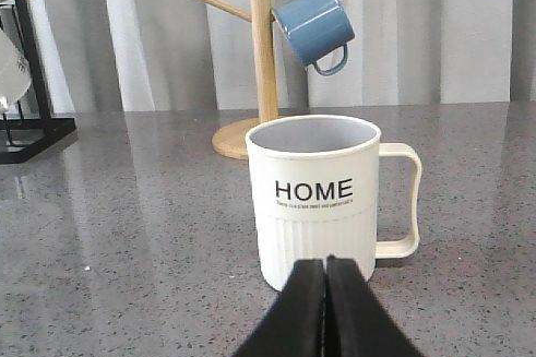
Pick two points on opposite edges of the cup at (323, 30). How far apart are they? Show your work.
Real span ≈ 6.5 cm
Edge pixels: (292, 47), (347, 19)
Span in pixels = √((347 − 292)² + (47 − 19)²) = 62 px
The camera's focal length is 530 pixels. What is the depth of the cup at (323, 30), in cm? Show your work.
Depth = focal length × real span / span in pixels = 530 × 6.5 / 62 = 55.6 cm
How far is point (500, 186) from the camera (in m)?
0.475
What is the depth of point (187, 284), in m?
0.349
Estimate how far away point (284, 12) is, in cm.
55.6
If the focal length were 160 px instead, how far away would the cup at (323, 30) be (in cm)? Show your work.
Depth = focal length × real span / span in pixels = 160 × 6.5 / 62 = 16.8 cm
